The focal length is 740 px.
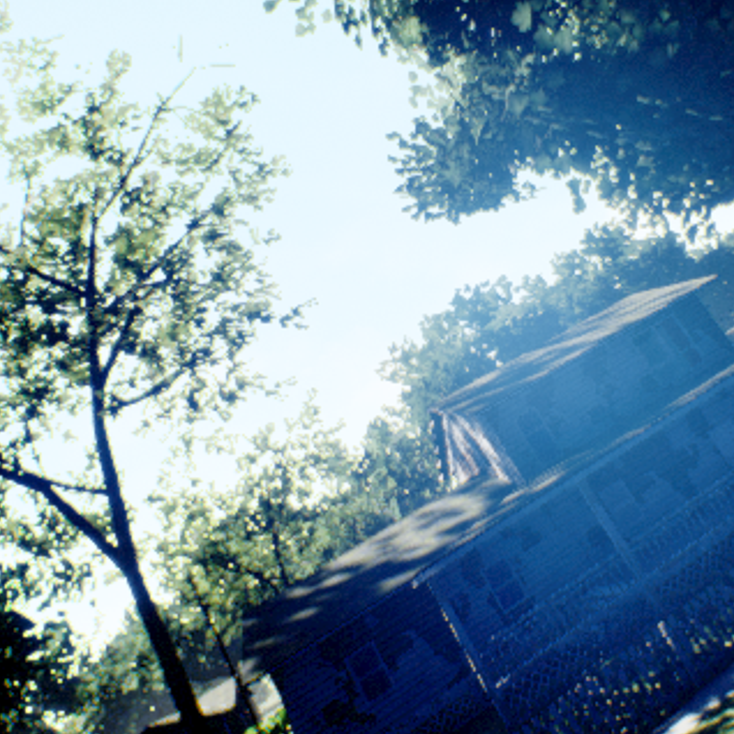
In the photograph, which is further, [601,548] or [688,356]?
[688,356]

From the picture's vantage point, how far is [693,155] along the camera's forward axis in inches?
689

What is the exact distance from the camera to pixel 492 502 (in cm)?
2652

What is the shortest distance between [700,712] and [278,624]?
1689 cm

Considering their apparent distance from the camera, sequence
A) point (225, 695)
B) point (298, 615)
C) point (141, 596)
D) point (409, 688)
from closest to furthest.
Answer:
point (409, 688)
point (298, 615)
point (141, 596)
point (225, 695)

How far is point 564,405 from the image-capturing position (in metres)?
26.8

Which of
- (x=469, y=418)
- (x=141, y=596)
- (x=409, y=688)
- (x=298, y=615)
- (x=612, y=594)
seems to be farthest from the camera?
(x=141, y=596)

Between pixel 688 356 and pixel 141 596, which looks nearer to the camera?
pixel 688 356

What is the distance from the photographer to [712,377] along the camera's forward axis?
76.9 feet

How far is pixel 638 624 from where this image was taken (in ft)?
64.8

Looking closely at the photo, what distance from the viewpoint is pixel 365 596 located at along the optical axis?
2435cm

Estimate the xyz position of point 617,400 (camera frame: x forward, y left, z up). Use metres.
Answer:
(26.78, -9.50, -1.23)

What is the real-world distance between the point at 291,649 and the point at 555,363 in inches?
502

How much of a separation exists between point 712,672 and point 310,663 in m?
13.8

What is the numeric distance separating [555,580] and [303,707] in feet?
28.6

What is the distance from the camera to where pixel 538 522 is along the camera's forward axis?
1002 inches

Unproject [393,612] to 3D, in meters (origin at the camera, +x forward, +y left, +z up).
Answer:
(24.68, -1.08, -7.78)

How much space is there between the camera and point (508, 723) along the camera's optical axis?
19.0 metres

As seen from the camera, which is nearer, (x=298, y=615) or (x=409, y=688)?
(x=409, y=688)

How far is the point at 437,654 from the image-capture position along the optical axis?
2427 cm

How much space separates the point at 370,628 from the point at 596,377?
38.7 ft

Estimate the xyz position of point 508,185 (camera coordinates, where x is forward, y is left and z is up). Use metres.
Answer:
(24.06, -4.88, 6.15)

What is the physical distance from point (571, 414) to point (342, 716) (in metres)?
12.3
